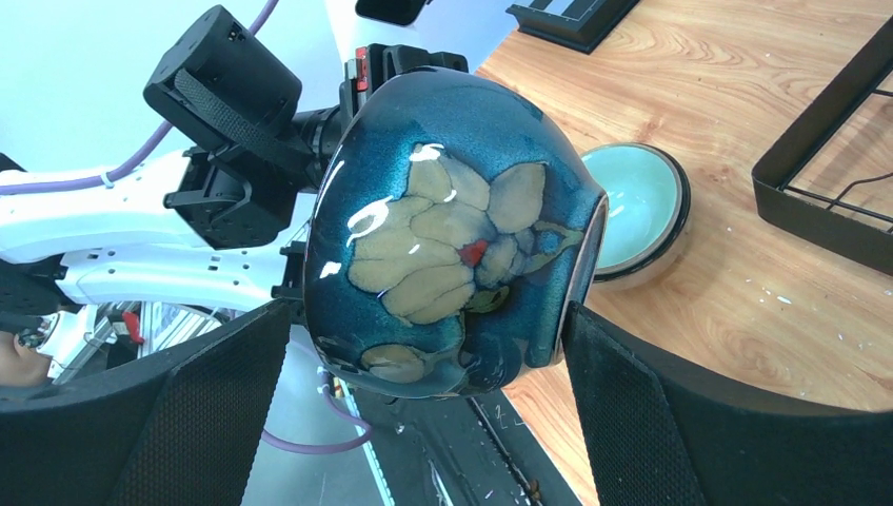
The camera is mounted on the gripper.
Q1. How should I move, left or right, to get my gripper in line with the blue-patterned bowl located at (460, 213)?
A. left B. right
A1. B. right

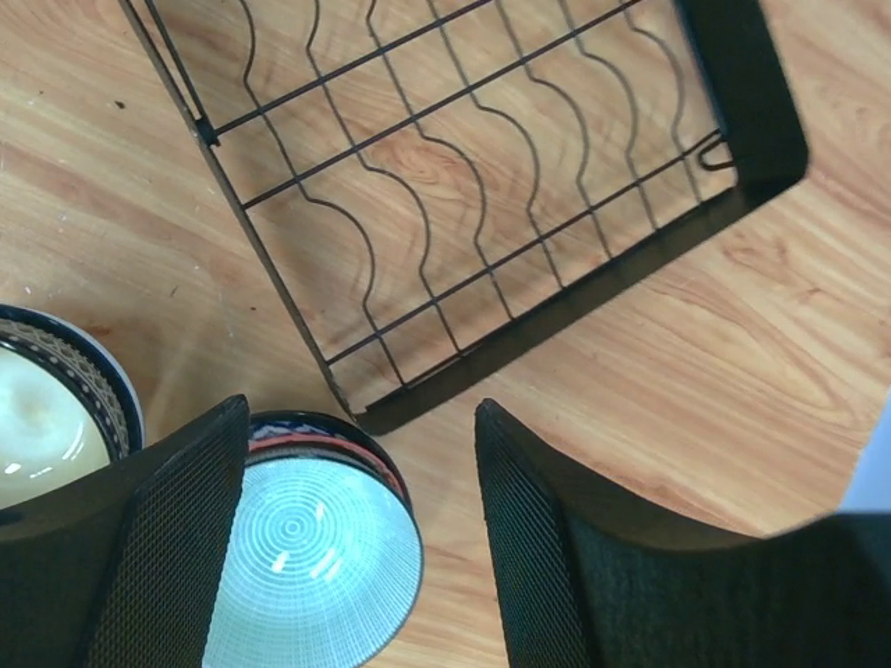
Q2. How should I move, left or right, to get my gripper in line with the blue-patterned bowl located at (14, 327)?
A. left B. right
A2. A. left

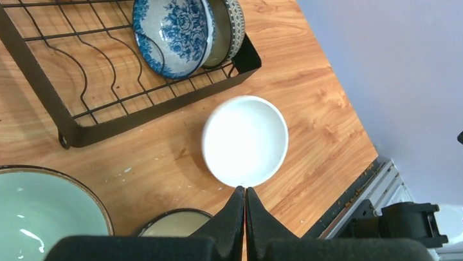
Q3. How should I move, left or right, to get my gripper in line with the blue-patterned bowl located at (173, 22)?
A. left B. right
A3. A. left

